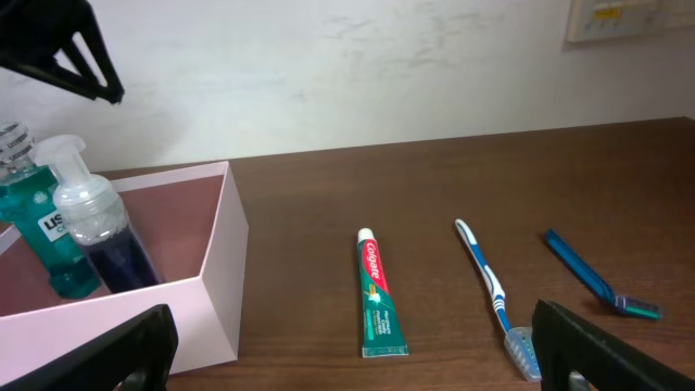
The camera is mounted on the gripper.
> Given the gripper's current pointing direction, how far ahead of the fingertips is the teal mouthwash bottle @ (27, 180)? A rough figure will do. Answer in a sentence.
Along the gripper's pointing direction, the teal mouthwash bottle @ (27, 180) lies ahead of the fingertips by 21 cm.
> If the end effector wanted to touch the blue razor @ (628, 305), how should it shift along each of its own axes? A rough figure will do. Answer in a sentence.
The gripper should go 22 cm right, 12 cm down and 14 cm forward.
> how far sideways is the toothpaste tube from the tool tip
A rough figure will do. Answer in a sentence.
Compared with the fingertips, the toothpaste tube sits off to the side by 3 cm right.
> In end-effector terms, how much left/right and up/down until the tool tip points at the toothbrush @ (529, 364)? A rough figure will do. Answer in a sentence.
To line the gripper up with the toothbrush @ (529, 364), it should move 5 cm right and 0 cm down.
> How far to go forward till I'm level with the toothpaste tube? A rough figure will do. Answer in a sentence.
In the gripper's forward direction, the gap from the tips to the toothpaste tube measures 13 cm.
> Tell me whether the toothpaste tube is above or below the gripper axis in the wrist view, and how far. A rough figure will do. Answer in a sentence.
The up/down offset of the toothpaste tube from the tool axis, in the end effector's frame, is 14 cm down.
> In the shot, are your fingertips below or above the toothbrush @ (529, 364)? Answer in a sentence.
In the shot, the fingertips are above the toothbrush @ (529, 364).
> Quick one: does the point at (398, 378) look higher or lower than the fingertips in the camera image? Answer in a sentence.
In the camera image, the point at (398, 378) appears lower than the fingertips.
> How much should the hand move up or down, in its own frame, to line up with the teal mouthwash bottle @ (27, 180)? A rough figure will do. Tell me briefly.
It's 5 cm down in the gripper's frame.
